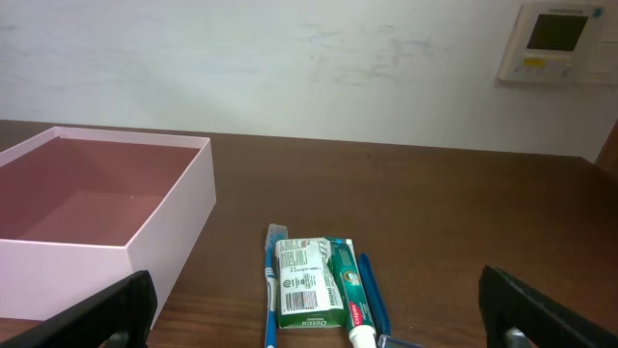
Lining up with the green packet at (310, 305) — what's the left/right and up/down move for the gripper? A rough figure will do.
0.00 meters to the right; 0.13 meters down
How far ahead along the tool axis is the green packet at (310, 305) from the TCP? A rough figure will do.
0.11 meters
